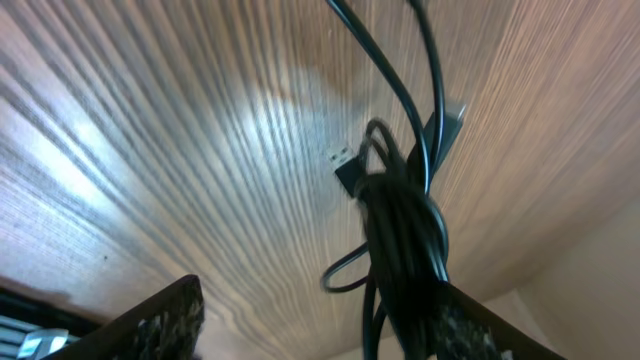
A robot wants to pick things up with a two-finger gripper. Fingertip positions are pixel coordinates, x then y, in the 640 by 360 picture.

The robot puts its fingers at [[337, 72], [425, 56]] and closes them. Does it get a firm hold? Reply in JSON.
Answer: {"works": false, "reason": "slips"}

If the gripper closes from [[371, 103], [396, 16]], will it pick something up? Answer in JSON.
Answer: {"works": false, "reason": "slips"}

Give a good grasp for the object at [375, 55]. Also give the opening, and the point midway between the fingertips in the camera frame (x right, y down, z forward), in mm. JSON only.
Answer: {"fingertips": [[362, 27], [420, 125]], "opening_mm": 87, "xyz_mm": [42, -53, 180]}

